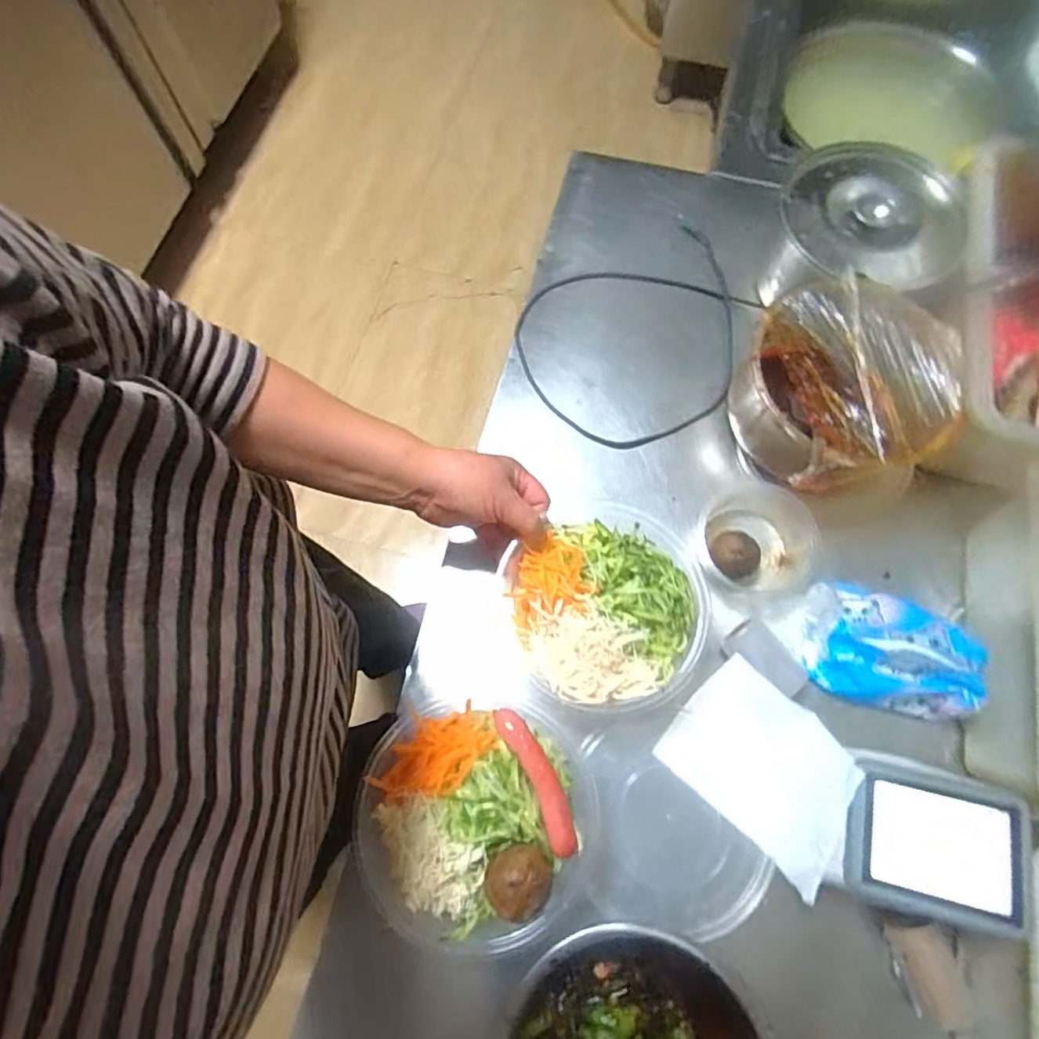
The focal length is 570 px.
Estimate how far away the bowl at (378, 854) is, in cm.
41.7
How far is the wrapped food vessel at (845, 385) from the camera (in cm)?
51.9
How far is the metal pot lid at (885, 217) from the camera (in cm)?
53.0
